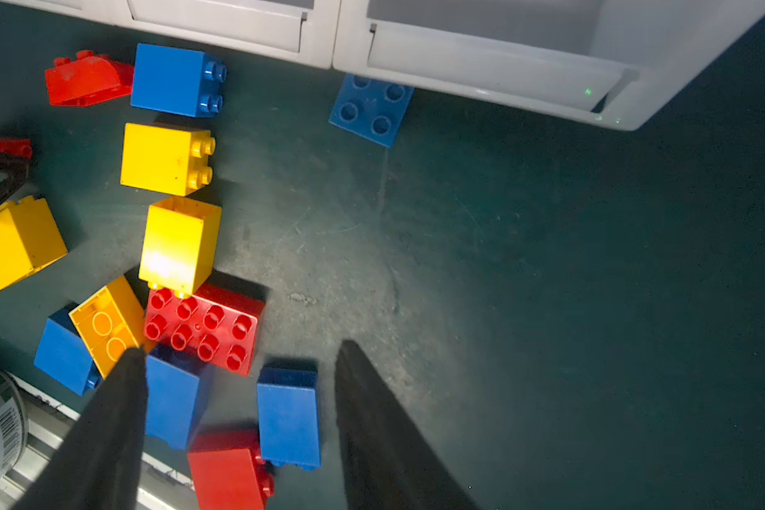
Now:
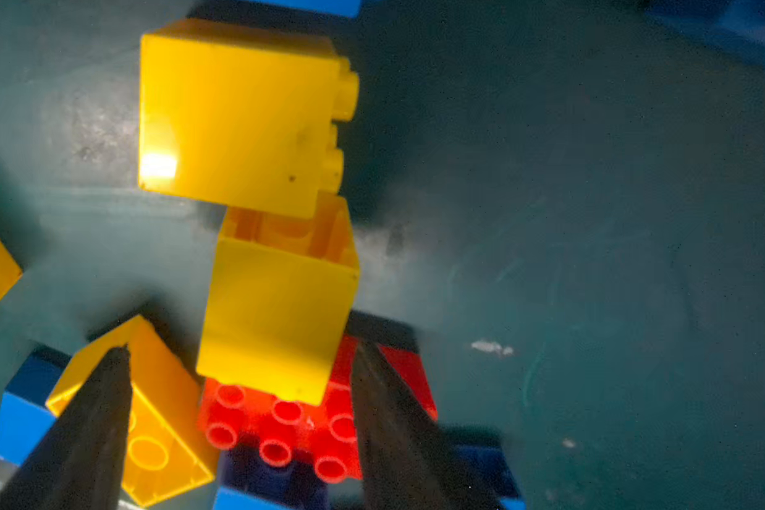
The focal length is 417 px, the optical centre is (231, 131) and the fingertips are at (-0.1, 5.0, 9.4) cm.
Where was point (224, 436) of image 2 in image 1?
[153, 331]
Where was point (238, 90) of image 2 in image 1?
[157, 143]
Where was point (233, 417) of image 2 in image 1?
[159, 320]
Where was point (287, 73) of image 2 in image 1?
[173, 136]
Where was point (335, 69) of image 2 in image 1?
[189, 135]
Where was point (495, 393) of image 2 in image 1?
[307, 325]
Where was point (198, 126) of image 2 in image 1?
[142, 158]
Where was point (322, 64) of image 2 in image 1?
[184, 133]
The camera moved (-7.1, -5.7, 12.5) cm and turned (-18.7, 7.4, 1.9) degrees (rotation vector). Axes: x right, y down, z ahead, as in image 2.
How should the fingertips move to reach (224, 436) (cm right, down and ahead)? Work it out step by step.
Match in image 1: (153, 331)
Lens distortion: small
With the camera's turn undone = (153, 331) rotated by (18.7, -7.4, -1.9) degrees = (110, 188)
Parallax in y = 188 − 436 = -248 px
Pixels from centre = 188 − 131 = 57 px
Depth = (focal length × move down − pixels from centre × move ahead) ÷ parallax = (417 × (-5.7) − 57 × 12.5) ÷ (-248) = (-2376.9 − 712.5) ÷ (-248) = -3089.4 ÷ (-248) = 12.5 cm
Right of the camera ≈ -0.2 cm
Down from the camera ≈ 8.6 cm
Offset = (right, down, depth) − fingertips = (-0.2, 8.6, 12.5) − (-0.1, 5.0, 9.4) = (-0.1, 3.6, 3.1) cm
Between the fingers? no
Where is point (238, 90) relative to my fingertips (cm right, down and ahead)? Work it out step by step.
Match in image 1: (157, 143)
Lens distortion: small
With the camera's turn undone = (157, 143) rotated by (18.7, -7.4, -1.9) degrees = (93, 5)
Parallax in x = 93 − 238 = -145 px
Pixels from centre = 93 − 231 = -138 px
Depth = (focal length × move right − pixels from centre × move ahead) ÷ parallax = (417 × (-7.1) − (-138) × 12.5) ÷ (-145) = (-2960.7 − (-1725)) ÷ (-145) = -1235.7 ÷ (-145) = 8.5 cm
Right of the camera = (x − centre x) × depth ÷ focal length = (238 − 231) × 8.5 ÷ 417 = 0.1 cm
Down from the camera = (y − centre y) × depth ÷ focal length = (90 − 131) × 8.5 ÷ 417 = -0.8 cm
Offset = (right, down, depth) − fingertips = (0.1, -0.8, 8.5) − (-0.1, 5.0, 9.4) = (0.2, -5.8, -0.9) cm
Between the fingers? no
